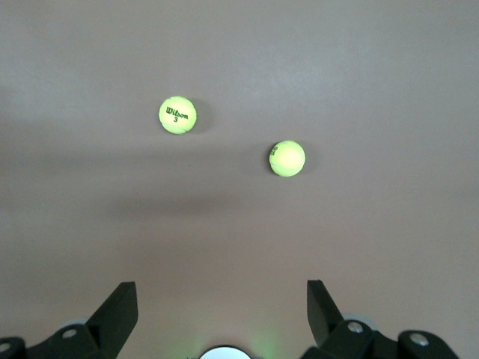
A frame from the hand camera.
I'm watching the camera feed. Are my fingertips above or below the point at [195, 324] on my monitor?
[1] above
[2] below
1
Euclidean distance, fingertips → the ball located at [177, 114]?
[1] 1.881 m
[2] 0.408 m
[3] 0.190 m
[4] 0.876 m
2
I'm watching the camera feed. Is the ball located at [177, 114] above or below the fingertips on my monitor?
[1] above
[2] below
1
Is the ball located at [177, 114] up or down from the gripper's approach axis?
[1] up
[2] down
1
